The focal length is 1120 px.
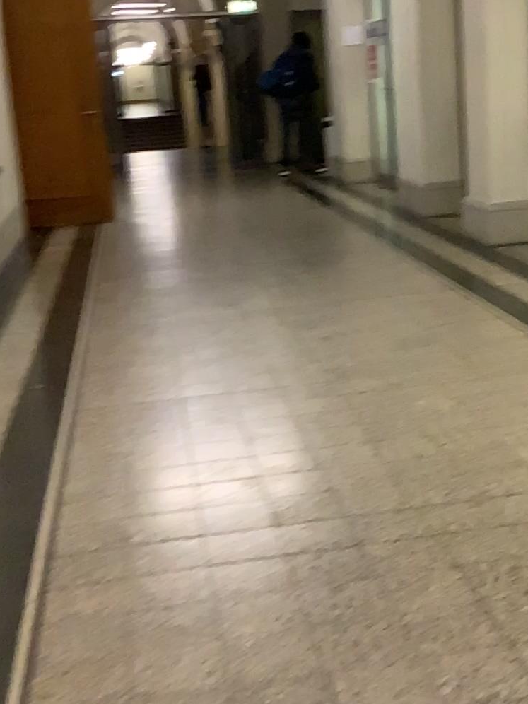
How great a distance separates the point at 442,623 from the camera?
99.1 inches

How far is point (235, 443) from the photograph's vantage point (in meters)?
3.84

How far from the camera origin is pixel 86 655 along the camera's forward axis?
2.51m

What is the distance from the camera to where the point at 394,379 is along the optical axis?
4433 mm

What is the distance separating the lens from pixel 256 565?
2.90 m

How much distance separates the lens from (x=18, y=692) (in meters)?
2.39

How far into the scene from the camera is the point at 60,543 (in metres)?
3.13

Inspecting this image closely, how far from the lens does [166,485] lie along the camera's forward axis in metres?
3.49

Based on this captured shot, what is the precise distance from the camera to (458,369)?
4.51 meters
